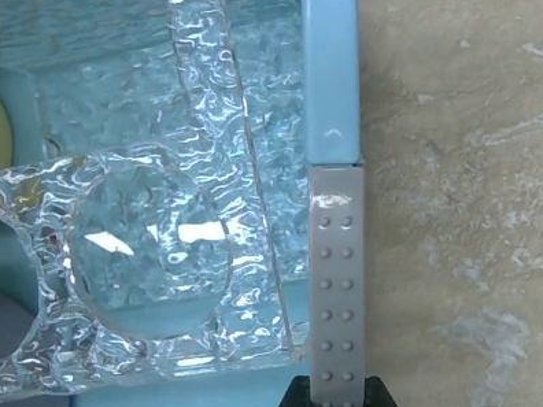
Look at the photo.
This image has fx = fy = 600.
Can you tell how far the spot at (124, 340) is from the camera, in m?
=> About 0.140 m
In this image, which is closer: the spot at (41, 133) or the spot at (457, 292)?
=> The spot at (457, 292)
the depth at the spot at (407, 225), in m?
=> About 0.198 m
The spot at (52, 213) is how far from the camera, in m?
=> About 0.141 m
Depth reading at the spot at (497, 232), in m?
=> About 0.189 m
